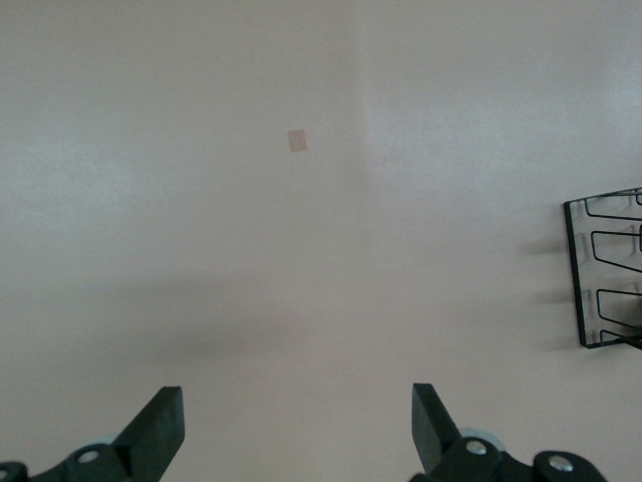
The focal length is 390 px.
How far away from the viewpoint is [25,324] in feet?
1.882

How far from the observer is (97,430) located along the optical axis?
0.590 meters

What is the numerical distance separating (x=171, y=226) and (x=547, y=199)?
554 mm

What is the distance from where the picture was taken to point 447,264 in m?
0.577

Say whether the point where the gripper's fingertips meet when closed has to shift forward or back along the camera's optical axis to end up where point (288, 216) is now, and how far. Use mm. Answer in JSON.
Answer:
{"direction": "forward", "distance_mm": 401}

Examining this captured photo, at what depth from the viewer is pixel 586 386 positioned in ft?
1.962

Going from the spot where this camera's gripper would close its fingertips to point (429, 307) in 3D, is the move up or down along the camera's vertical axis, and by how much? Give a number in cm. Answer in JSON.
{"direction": "down", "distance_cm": 3.1}

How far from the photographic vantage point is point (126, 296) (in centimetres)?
57.2

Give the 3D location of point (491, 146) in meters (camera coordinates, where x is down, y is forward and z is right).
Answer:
(-0.144, 0.562, 0.242)

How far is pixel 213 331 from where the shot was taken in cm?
57.9

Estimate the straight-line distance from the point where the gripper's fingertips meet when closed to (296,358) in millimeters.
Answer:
436

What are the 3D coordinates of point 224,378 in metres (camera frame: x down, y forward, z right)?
(0.200, 0.586, -0.151)

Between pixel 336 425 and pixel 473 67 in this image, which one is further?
pixel 336 425

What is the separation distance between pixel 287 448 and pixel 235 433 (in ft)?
0.275

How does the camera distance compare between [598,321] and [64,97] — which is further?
[598,321]

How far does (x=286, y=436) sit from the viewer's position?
23.50 inches

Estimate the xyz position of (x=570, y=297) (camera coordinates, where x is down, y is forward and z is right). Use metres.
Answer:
(0.079, 0.585, 0.373)

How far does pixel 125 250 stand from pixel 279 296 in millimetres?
234

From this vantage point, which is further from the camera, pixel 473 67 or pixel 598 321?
pixel 598 321

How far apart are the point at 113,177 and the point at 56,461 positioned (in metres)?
0.443

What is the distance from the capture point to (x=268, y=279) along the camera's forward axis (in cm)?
57.4

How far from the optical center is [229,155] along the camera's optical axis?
556 mm

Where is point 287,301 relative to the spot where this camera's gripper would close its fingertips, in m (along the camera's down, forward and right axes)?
(0.021, 0.413, -0.044)

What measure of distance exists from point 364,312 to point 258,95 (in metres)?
0.349

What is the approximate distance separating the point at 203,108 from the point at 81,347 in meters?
0.398
